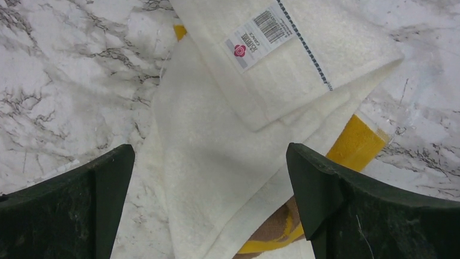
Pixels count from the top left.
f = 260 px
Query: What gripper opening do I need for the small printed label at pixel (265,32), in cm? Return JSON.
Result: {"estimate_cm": 2.8}
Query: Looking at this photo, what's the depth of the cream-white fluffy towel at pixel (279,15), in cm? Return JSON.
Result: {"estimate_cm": 18.5}
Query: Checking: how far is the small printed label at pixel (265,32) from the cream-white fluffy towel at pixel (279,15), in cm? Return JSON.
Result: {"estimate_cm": 1.5}
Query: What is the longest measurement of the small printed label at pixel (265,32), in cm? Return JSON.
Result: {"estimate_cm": 4.6}
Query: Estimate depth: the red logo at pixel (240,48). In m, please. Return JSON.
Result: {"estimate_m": 0.188}
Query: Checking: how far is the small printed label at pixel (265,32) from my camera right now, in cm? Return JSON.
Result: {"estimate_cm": 18.5}
